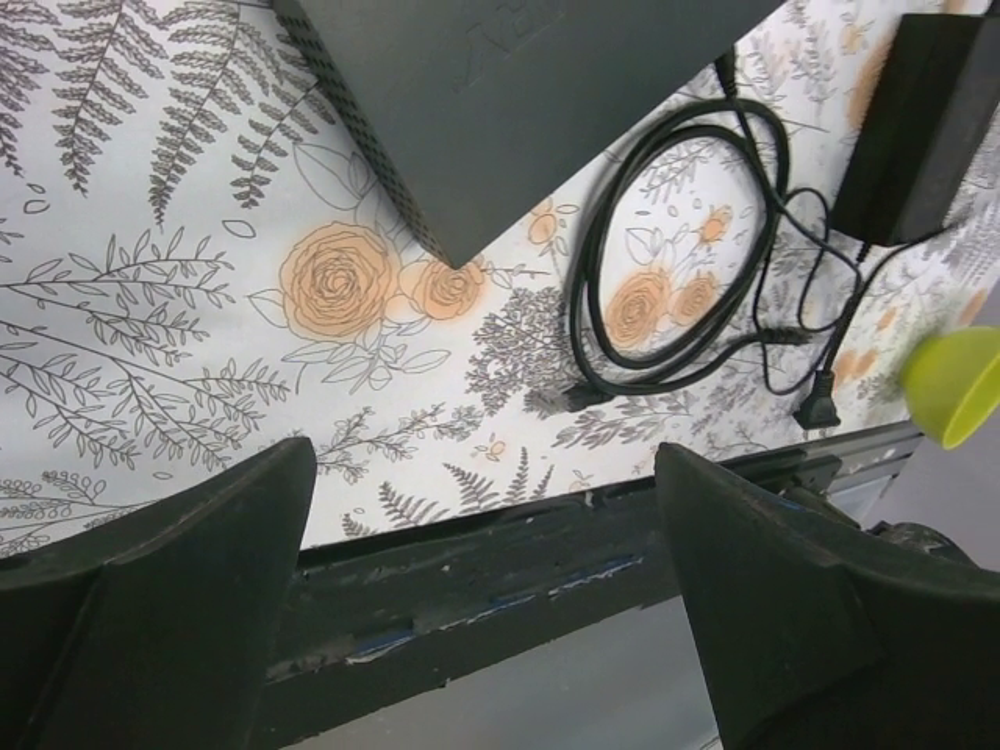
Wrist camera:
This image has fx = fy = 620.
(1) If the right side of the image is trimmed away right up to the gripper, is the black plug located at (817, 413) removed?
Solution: Yes
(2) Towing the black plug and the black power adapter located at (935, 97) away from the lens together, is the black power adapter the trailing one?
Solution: Yes
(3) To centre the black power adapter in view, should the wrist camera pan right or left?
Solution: Right
